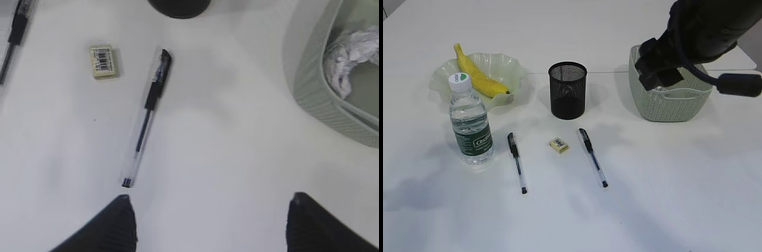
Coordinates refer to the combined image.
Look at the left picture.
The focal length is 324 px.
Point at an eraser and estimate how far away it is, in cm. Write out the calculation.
Pixel: (103, 61)
Edges: (102, 45), (105, 79)
Size in pixels = √((105 - 102)² + (79 - 45)²) = 34 px
Actual size ≈ 3.4 cm
Depth = focal length × actual size / size in pixels = 324 × 3.4 / 34 = 32.4 cm
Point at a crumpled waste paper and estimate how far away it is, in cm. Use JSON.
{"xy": [358, 52], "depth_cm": 32.1}
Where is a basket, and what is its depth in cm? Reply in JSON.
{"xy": [311, 75], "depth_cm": 30.1}
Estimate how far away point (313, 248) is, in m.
0.10
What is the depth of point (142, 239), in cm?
32.5
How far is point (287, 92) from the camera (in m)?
0.38
